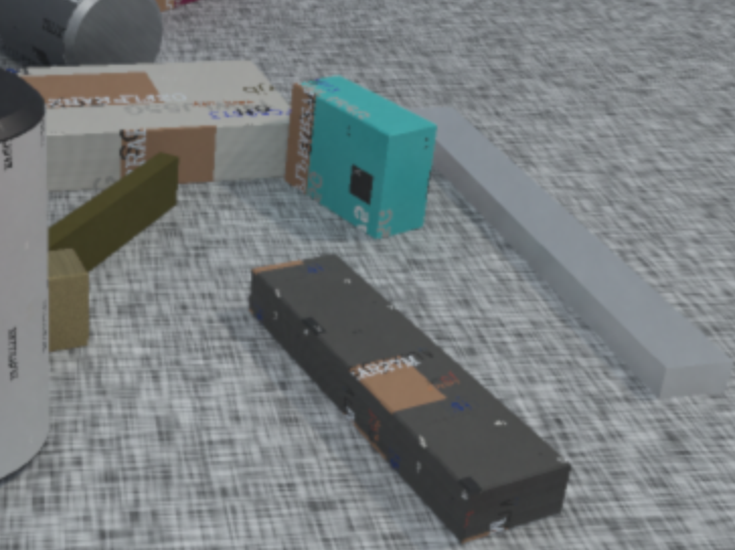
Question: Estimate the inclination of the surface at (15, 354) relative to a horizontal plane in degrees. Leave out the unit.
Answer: 90

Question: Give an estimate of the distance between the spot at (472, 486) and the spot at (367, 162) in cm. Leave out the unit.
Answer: 20.9

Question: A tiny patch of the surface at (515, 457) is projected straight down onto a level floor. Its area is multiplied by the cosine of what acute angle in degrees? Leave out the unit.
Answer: 0

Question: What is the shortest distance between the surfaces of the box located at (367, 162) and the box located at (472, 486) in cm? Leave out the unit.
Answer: 5.7

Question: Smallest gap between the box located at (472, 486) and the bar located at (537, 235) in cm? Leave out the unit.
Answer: 7.7

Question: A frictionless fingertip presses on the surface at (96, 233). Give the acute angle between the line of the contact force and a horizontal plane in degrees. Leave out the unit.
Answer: 0

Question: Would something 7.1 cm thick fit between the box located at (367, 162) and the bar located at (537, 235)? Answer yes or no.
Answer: no

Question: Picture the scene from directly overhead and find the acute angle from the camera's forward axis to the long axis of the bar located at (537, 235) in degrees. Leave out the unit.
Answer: 23

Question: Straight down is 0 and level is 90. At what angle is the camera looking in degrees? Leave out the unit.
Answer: 62

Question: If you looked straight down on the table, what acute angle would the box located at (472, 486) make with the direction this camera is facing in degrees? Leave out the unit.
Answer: 34

